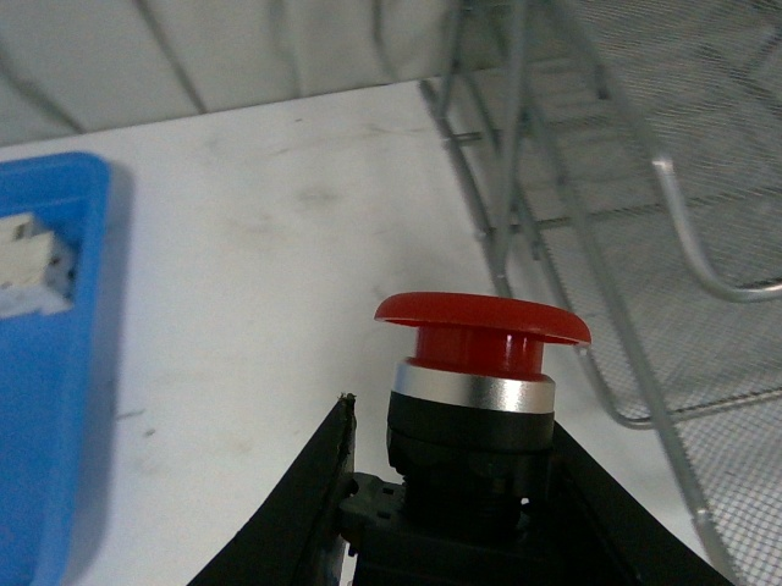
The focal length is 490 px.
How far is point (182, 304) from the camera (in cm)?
34.3
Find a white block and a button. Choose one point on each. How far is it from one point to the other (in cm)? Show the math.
White block: pixel (25, 263), depth ≈ 31.6 cm
Button: pixel (483, 354), depth ≈ 7.7 cm
Gap in the image plane ≈ 25.6 cm
Depth gap = 31.6 − 7.7 = 23.9 cm
Straight-line distance = √(gap in the image plane² + depth gap²) = √(25.6² + 23.9²) = 35.0 cm
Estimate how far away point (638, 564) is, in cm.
6.2
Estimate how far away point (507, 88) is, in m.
0.235
